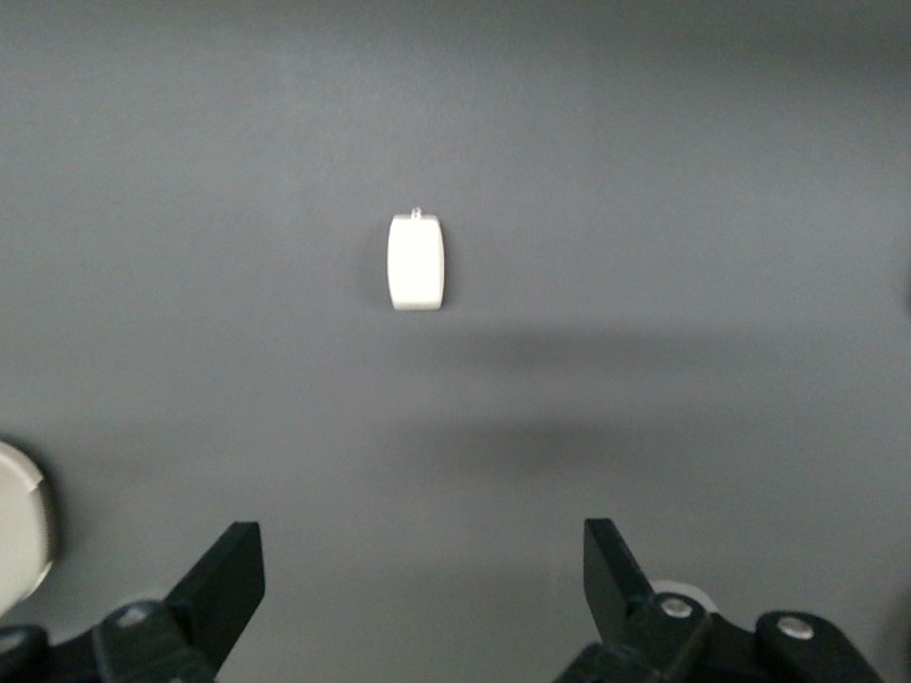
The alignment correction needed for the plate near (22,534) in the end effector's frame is 30.9 centimetres left and 9.4 centimetres down.
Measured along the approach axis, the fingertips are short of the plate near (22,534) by 22.7 centimetres.
